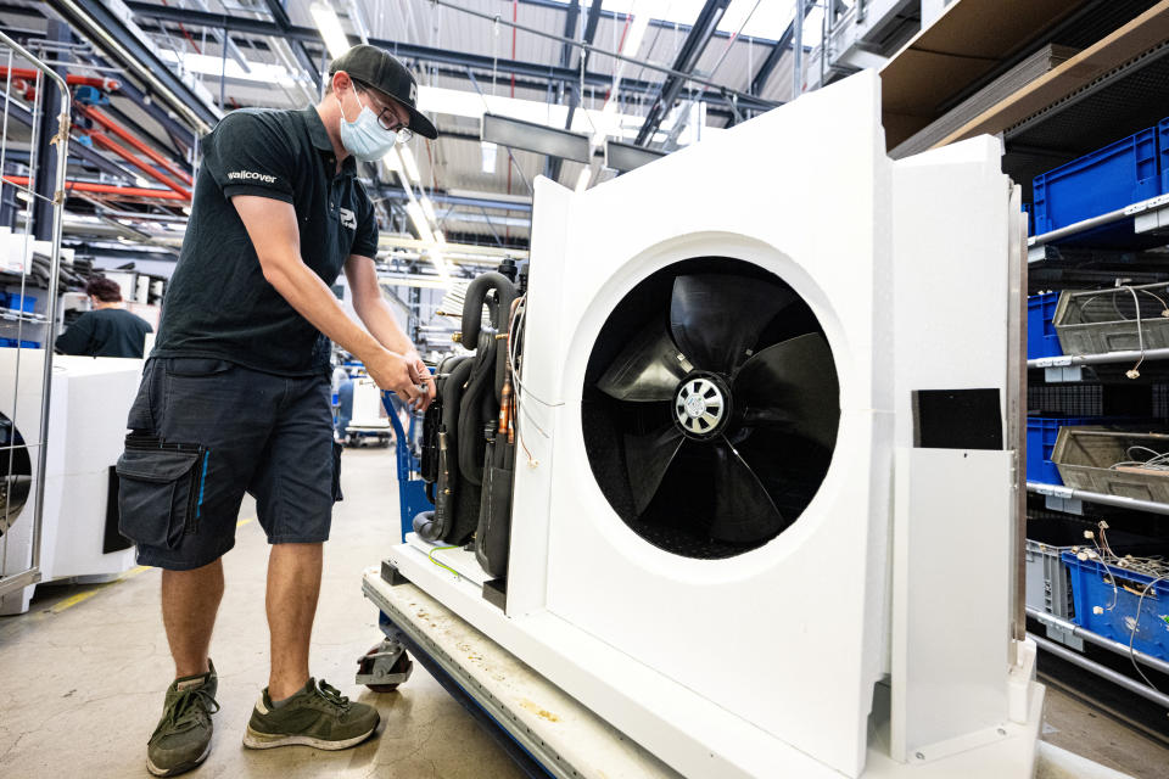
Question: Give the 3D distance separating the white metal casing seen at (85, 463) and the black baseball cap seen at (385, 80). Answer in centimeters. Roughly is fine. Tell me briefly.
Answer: It's about 176 cm.

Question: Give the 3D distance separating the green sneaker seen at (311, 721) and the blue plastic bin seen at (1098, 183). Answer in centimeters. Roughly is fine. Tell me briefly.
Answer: It's about 251 cm.

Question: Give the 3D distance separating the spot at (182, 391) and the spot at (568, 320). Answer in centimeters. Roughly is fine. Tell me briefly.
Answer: It's about 78 cm.

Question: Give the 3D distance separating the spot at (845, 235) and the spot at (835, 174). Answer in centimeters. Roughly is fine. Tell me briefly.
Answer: It's about 9 cm.

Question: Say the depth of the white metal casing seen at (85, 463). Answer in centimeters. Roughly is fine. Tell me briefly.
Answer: Close to 213 cm.

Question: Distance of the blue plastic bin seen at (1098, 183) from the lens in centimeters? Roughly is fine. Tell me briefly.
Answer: 182 cm or so.

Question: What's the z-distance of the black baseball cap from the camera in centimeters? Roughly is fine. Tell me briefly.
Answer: It's 135 cm away.

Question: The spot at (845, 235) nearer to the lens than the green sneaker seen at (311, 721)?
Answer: Yes

